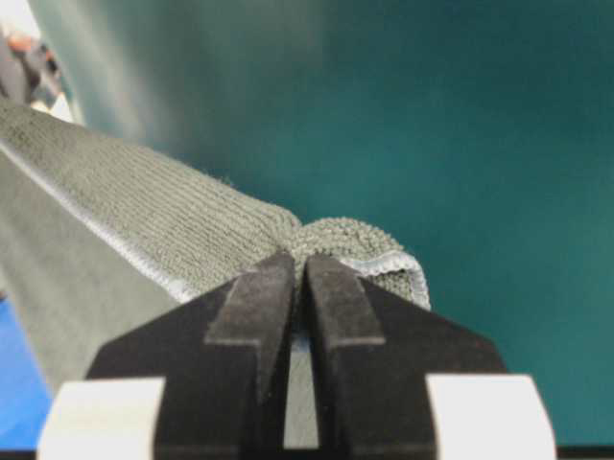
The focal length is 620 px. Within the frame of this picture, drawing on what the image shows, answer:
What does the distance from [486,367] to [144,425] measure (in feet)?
0.14

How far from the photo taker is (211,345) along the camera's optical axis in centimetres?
8.7

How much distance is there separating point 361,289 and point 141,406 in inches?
2.00

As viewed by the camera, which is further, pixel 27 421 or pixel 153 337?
pixel 27 421

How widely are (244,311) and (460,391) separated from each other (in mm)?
40

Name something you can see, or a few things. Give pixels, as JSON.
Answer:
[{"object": "towel", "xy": [369, 251]}]

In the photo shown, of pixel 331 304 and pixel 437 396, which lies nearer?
pixel 437 396

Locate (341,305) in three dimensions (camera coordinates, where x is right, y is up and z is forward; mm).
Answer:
(7, -11, 108)

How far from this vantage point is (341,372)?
8.3 cm

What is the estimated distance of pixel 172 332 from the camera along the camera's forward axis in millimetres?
92

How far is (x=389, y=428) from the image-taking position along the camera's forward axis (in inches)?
2.97

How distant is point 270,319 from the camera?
101 millimetres

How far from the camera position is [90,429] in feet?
0.25

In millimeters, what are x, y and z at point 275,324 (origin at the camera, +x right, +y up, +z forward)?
(-4, -14, 102)

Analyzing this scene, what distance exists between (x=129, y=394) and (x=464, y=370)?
0.04 m

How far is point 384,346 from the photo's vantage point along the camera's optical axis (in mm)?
87

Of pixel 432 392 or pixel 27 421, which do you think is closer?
pixel 432 392

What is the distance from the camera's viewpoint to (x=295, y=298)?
5.80 inches
